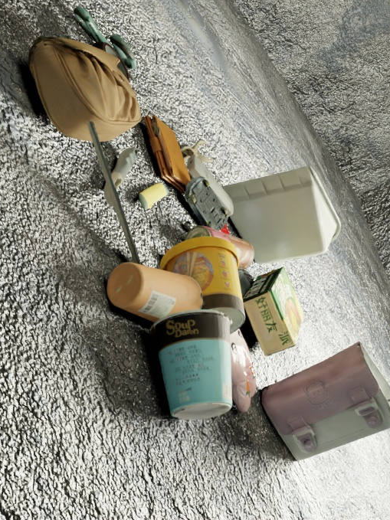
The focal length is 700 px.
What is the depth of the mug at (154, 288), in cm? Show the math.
Edge pixels: (106, 283), (201, 307)
Physical span: about 12.8 cm
Apparent span = sqrt((201 - 106)^2 + (307 - 283)^2) = 98 px
Distance from the camera = focal length * physical span / apparent span = 700 * 12.8 / 98 = 91.4 cm
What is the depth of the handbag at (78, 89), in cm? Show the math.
Edge pixels: (37, 92), (135, 92)
Physical span: about 14.1 cm
Apparent span = 135 - 37 = 98 px
Distance from the camera = focal length * physical span / apparent span = 700 * 14.1 / 98 = 100.7 cm
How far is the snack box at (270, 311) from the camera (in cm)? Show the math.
Edge pixels: (259, 275), (288, 348)
Physical span: about 15.0 cm
Apparent span = sqrt((288 - 259)^2 + (348 - 275)^2) = 79 px
Distance from the camera = focal length * physical span / apparent span = 700 * 15.0 / 79 = 132.9 cm
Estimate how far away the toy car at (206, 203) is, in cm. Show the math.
Edge pixels: (190, 180), (221, 228)
Physical span: about 10.7 cm
Apparent span = sqrt((221 - 190)^2 + (228 - 180)^2) = 57 px
Distance from the camera = focal length * physical span / apparent span = 700 * 10.7 / 57 = 131.4 cm
